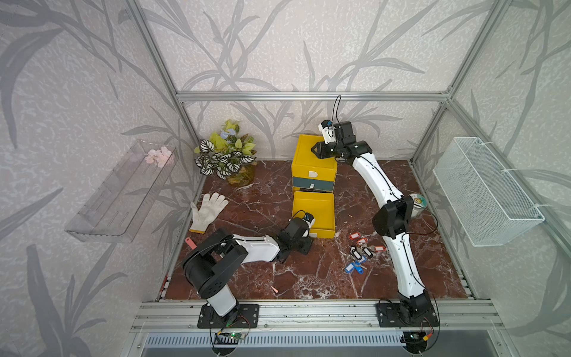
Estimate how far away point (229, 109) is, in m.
1.033
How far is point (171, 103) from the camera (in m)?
0.955
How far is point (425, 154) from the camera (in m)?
1.180
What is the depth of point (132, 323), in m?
0.738
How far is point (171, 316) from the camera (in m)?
0.767
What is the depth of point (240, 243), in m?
0.513
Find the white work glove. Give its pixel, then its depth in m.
(212, 205), 1.034 m
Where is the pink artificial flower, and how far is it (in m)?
(160, 156), 0.783 m
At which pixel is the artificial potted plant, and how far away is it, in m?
(229, 154), 0.881 m
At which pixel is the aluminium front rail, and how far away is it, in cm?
(454, 316), 76.4 cm
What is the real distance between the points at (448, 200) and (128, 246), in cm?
114.0
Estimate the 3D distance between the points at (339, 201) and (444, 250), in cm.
47.3
